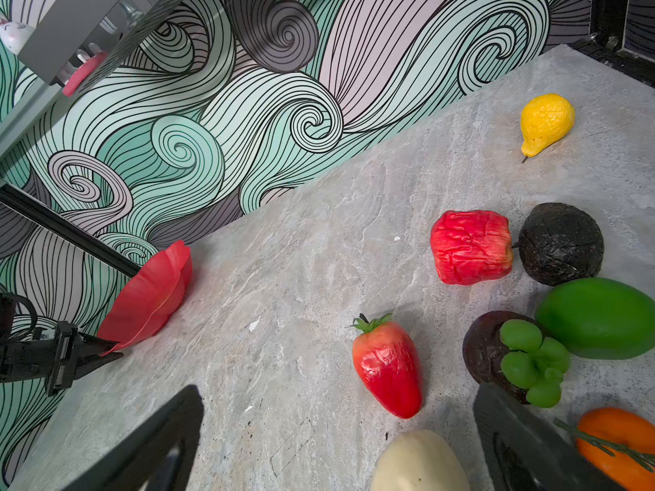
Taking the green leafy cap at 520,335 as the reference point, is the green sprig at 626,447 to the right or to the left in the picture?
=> right
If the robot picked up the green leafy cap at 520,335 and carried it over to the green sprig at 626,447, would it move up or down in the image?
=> down
